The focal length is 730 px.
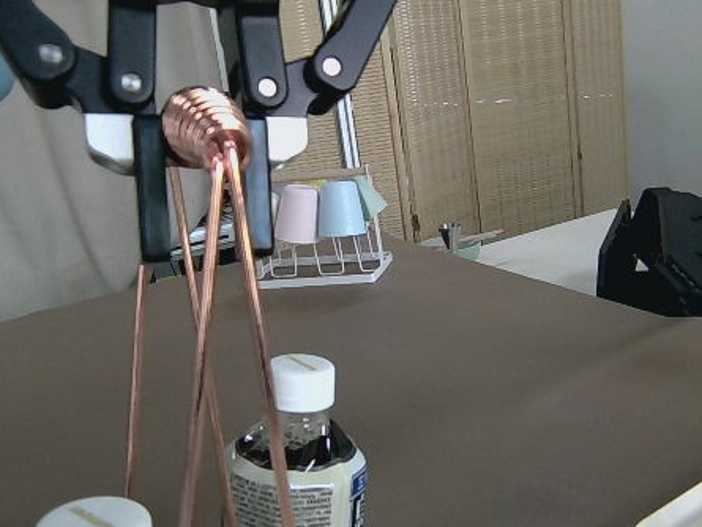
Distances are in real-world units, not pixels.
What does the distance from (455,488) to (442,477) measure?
0.80 inches

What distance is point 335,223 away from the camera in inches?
45.39

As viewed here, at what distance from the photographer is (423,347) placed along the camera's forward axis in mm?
865

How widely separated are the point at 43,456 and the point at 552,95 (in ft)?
6.765

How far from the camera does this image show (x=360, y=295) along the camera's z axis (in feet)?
3.598

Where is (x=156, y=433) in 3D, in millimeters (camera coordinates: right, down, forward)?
(-199, 175, 756)

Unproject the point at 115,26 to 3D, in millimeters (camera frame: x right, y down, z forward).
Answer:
(-53, -54, 170)

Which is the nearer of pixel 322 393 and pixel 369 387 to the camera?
pixel 322 393

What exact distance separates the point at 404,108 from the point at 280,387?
1.735 m

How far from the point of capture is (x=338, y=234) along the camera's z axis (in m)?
1.151

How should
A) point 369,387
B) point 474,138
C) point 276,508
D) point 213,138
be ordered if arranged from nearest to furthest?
point 213,138 → point 276,508 → point 369,387 → point 474,138

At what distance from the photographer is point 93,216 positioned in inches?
73.05

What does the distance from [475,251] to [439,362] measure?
692 millimetres

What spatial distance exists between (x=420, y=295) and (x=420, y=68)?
3.775ft

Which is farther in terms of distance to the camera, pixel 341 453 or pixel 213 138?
pixel 341 453

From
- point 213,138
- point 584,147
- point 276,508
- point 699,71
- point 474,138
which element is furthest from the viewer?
point 699,71

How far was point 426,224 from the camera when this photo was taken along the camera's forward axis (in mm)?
2072

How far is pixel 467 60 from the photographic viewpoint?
7.327 ft

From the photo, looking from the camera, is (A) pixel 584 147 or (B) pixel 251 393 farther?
(A) pixel 584 147

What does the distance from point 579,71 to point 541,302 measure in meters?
1.722

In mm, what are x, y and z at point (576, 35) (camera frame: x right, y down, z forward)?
(747, -755, 2411)

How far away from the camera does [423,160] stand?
2.056m

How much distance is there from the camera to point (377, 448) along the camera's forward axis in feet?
2.162
